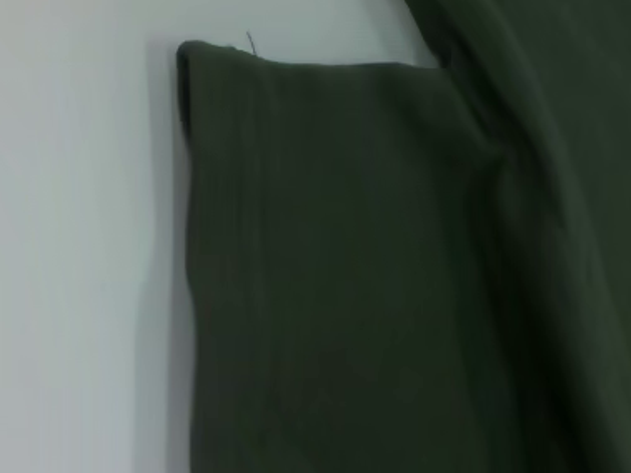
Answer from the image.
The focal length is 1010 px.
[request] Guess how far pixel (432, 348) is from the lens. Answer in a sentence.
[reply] The depth is 9.6 in.
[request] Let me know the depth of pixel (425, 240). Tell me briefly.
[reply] About 10.2 in from the camera.
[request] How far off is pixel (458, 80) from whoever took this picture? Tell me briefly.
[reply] Depth: 11.0 in.
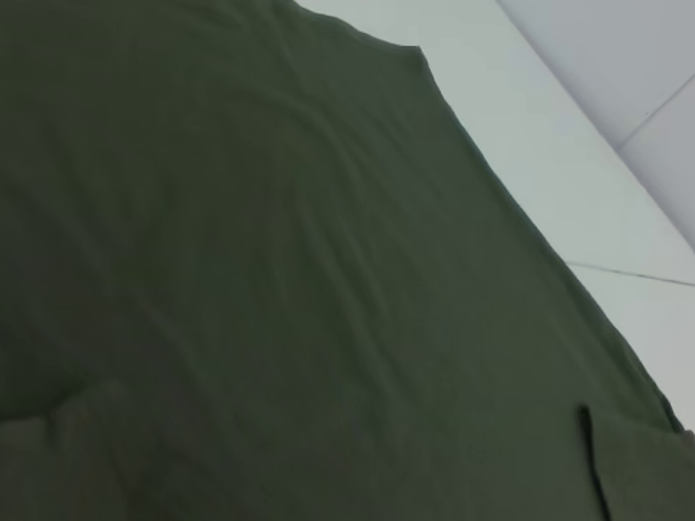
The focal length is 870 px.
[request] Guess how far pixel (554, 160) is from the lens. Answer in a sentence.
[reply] The depth is 33.8 in.
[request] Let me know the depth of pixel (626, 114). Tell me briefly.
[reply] About 39.8 in from the camera.
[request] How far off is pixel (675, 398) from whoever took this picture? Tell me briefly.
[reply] Depth: 25.5 in.
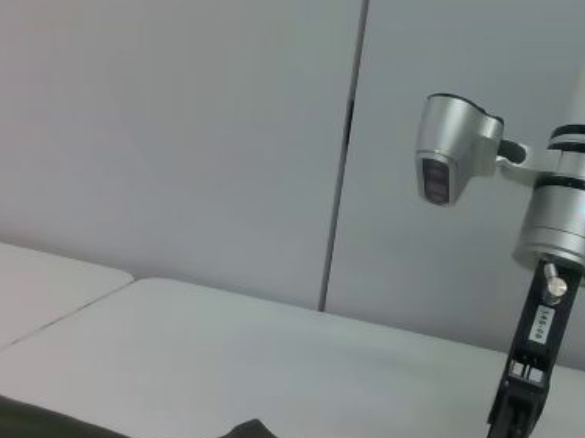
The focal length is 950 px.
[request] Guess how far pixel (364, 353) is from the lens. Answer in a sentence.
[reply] The depth is 31.7 in.
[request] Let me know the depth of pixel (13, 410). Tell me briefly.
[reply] About 23.6 in from the camera.
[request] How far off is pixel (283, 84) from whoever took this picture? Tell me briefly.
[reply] Depth: 34.8 in.
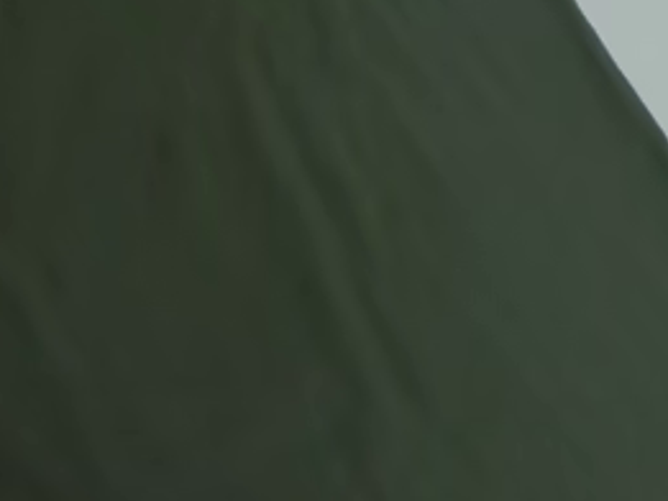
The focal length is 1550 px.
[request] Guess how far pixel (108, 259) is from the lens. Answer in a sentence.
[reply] The depth is 15.8 in.
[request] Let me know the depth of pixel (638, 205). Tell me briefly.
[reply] About 25.1 in from the camera.
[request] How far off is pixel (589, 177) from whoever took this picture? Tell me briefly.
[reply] Depth: 24.6 in.
